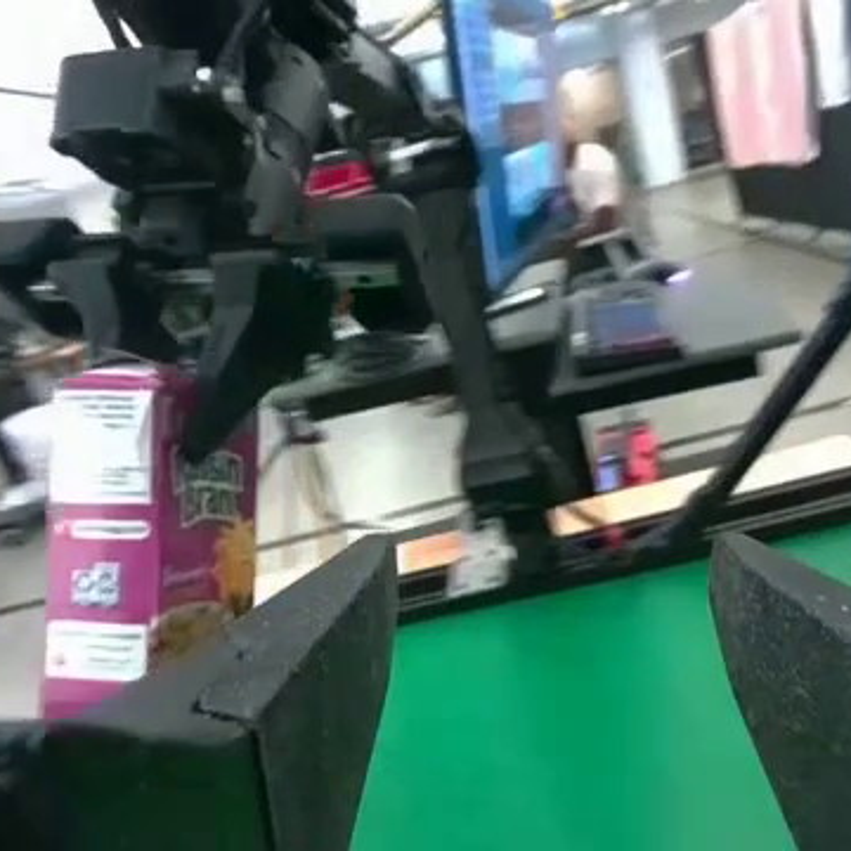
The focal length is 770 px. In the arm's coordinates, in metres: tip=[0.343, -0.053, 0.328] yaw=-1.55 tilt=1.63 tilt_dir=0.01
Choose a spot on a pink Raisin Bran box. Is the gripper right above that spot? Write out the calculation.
Pink Raisin Bran box: at (152, 511)
Spot straight below the gripper: below the image
Gap right in the image ≈ -0.128 m
Gap up in the image ≈ 0.132 m
Image right, in the arm's axes = (cos(yaw), sin(yaw)) = (cos(-1.55), sin(-1.55)) = (0.021, -1.000)
Image up, in the arm's axes = (-sin(yaw), cos(yaw)) = (1.000, 0.021)
Move = gap right * image right + gap up * image up = -0.128 * (0.021, -1.000) + 0.132 * (1.000, 0.021) = (0.129, 0.131) m
New position = tip + move = (0.343, -0.053) + (0.129, 0.131) = (0.472, 0.078) m
Length of the move = sqrt(0.129^2 + 0.131^2) = 0.184 m
Lined up (within 0.02 m)? 0.184 >= 0.02, so no
